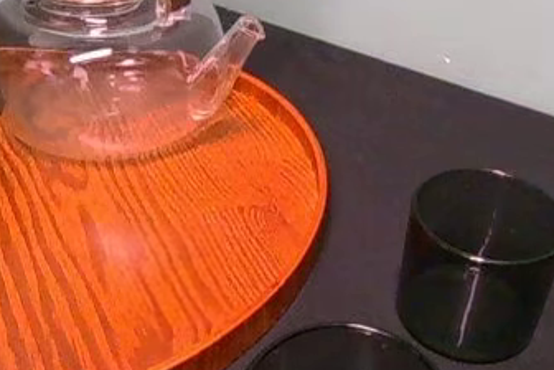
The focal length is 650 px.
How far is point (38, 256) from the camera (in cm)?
31.0
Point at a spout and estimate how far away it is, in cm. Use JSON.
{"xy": [211, 80], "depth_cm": 36.1}
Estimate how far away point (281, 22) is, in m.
0.578
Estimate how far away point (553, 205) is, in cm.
28.1
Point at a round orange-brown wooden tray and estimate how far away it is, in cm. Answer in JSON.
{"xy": [43, 299], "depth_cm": 28.8}
